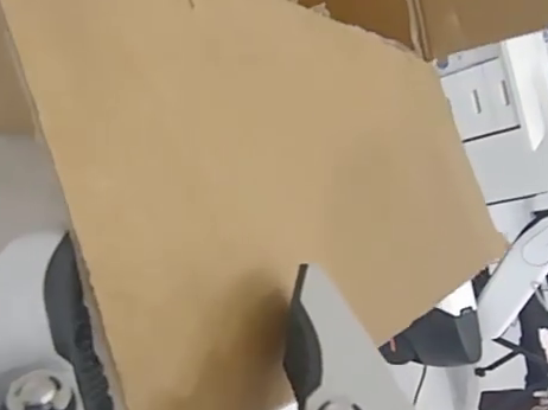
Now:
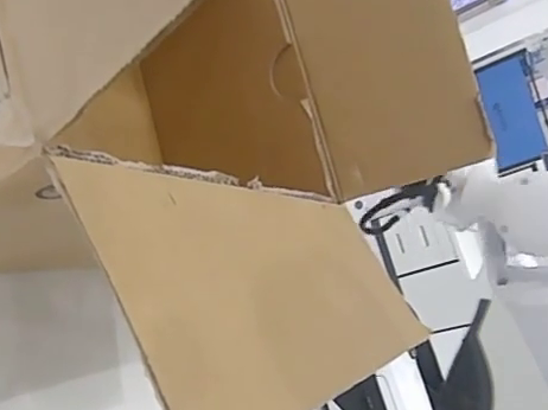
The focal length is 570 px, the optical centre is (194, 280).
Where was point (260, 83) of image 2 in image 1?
out of view
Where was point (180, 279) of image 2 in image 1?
[241, 170]
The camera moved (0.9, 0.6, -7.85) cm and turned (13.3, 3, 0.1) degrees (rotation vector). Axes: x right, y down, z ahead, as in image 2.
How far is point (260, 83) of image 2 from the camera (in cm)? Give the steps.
Same point in image 1: out of view, so can't triangulate
Depth by eye ≈ 47.3 cm
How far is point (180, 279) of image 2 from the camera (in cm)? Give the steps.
Same point in image 1: (241, 170)
Lens distortion: small
Without the rotation = (241, 170) rotated by (-13.3, -3, -0.1) degrees = (210, 304)
Parallax in x = 210 − 180 = 30 px
Pixels from centre = 210 − 194 = 16 px
Depth = (focal length × move right − pixels from centre × move ahead) ÷ parallax = (570 × 0.9 − 16 × (-7.85)) ÷ 30 = (513 − (-125.6)) ÷ 30 = 638.6 ÷ 30 = 21.3 cm
